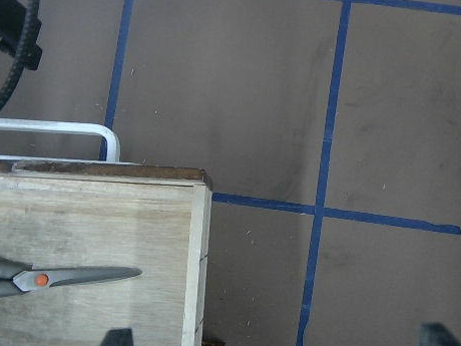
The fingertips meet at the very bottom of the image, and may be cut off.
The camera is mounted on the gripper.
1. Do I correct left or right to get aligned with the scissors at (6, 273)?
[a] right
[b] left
b
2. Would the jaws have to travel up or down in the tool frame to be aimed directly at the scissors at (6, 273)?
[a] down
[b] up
a
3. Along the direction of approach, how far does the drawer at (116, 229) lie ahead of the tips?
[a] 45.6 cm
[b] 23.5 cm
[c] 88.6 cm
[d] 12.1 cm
b
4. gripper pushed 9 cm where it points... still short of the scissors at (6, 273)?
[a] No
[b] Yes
b
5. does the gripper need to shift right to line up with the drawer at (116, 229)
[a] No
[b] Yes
a
